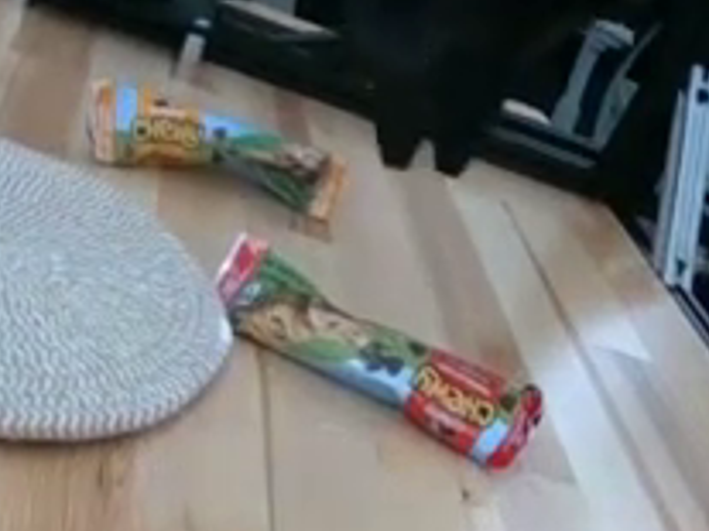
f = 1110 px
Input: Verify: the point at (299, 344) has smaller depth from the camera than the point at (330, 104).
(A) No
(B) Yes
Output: (B)
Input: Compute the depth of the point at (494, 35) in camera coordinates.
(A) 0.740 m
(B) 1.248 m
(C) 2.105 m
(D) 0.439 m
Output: (D)
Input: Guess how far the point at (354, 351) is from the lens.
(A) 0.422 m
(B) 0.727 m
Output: (A)
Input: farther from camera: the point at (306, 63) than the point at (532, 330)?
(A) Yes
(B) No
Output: (A)
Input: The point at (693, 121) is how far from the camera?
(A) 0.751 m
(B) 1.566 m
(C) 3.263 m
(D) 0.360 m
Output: (A)
